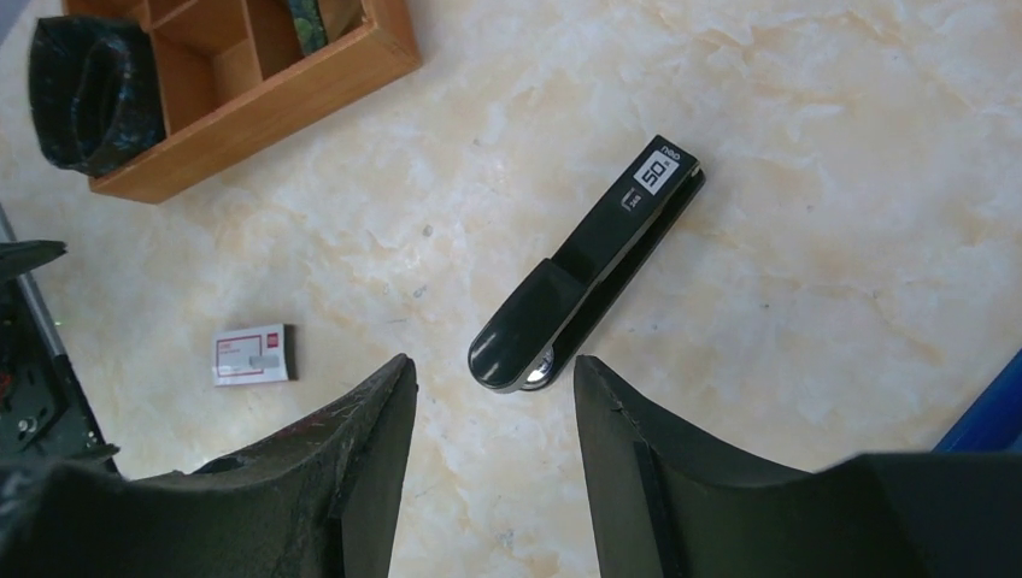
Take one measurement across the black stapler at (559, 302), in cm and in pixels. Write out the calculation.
Actual size: about 14.1 cm
Edges: (490, 388), (684, 152)
Apparent size = sqrt((684 - 490)^2 + (388 - 152)^2) = 306 px
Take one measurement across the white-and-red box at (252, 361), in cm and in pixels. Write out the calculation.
Actual size: about 3.7 cm
Edges: (250, 328), (254, 383)
Apparent size = sqrt((254 - 250)^2 + (383 - 328)^2) = 55 px
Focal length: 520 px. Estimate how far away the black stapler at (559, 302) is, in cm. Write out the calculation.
Depth = focal length * actual size / apparent size = 520 * 14.1 / 306 = 24.0 cm
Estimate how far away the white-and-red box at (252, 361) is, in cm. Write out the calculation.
Depth = focal length * actual size / apparent size = 520 * 3.7 / 55 = 35.0 cm
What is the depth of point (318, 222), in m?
0.36
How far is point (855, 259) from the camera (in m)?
0.24
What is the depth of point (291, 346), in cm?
36.2
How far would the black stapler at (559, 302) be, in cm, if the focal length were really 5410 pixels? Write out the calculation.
Depth = focal length * actual size / apparent size = 5410 * 14.1 / 306 = 249.3 cm
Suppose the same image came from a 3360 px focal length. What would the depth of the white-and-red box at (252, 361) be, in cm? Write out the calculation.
Depth = focal length * actual size / apparent size = 3360 * 3.7 / 55 = 226.0 cm
